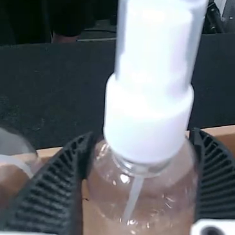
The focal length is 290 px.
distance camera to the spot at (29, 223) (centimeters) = 9
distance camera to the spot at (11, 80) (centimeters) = 29
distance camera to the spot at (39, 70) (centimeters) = 29
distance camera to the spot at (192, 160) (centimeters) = 11
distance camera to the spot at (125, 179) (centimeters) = 11
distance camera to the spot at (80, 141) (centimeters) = 13
